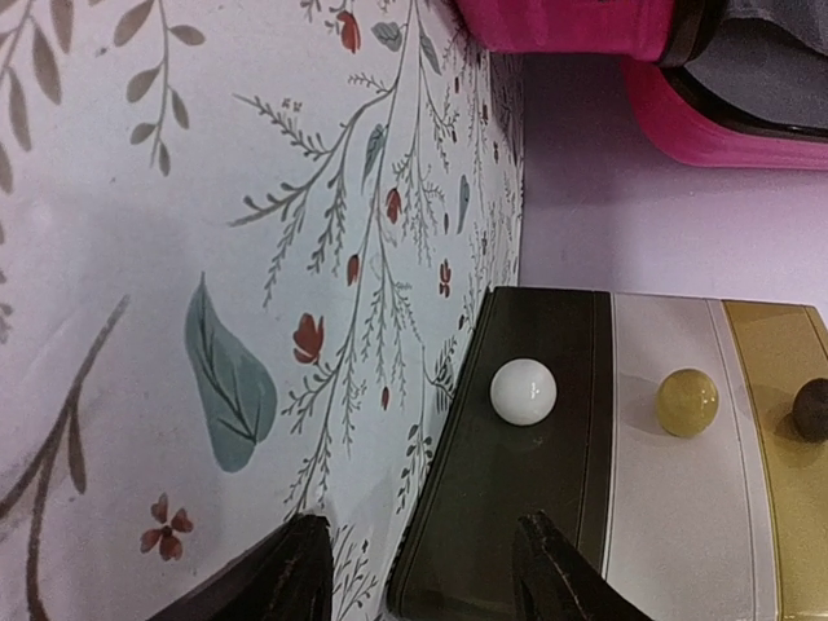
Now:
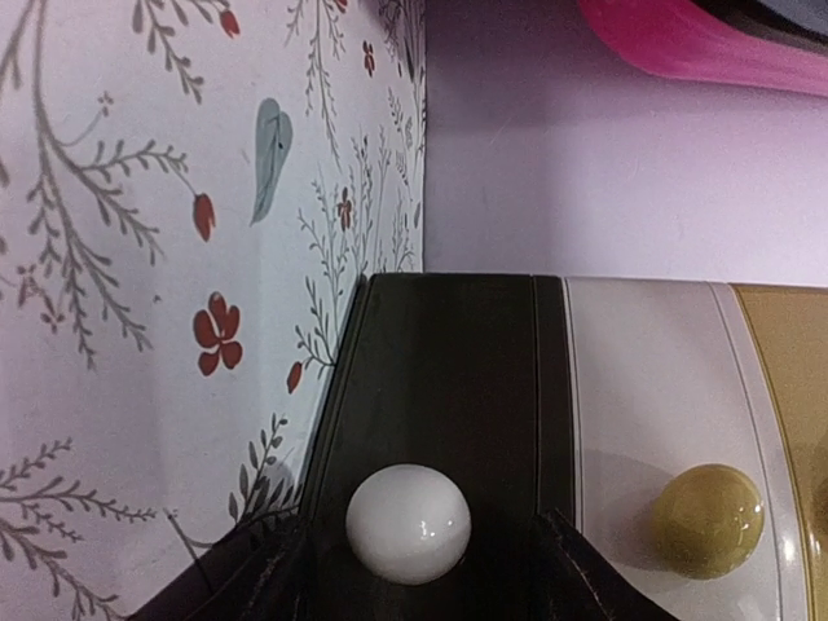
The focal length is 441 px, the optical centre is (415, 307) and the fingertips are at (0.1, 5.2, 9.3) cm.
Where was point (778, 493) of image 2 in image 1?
[740, 408]
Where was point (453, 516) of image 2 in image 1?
[548, 384]
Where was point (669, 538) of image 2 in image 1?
[662, 408]
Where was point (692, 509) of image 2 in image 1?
[674, 388]
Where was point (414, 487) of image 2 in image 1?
[528, 366]
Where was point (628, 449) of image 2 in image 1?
[645, 375]
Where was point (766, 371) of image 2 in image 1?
[737, 344]
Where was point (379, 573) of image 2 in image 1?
[506, 419]
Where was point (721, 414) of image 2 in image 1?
[703, 363]
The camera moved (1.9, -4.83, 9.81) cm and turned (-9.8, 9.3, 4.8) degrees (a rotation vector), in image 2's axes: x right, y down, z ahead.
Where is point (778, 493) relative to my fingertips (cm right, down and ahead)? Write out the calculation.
In image 1: (740, 408)
Lens distortion: too large to triangulate
Depth by eye ~ 8.7 cm
Right of the camera ~ 10.2 cm
Down from the camera ~ 5.2 cm
Offset = (right, down, depth) - fingertips = (10.2, 5.2, 8.7) - (0.1, 5.2, 9.3) = (10.1, 0.0, -0.6) cm
Between the fingers? no
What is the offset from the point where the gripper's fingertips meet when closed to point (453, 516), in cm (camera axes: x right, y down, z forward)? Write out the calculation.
In image 1: (548, 384)
Lens distortion: large, but it mostly cancels out here
With the camera's turn undone = (548, 384) rotated by (9.8, -9.3, -4.8) degrees = (474, 299)
Shift in y = 299 - 516 = -217 px
Pixels from centre = 299 - 307 = -8 px
Depth = (focal length * move down - pixels from centre * move ahead) / shift = (441 * (-4.83) - (-8) * 9.81) / (-217) = (-2130.03 - (-78.48)) / (-217) = -2051.55 / (-217) = 9.5 cm
Right of the camera ~ 0.9 cm
Down from the camera ~ 4.9 cm
Offset = (right, down, depth) - fingertips = (0.9, 4.9, 9.5) - (0.1, 5.2, 9.3) = (0.8, -0.3, 0.2) cm
Between the fingers? yes
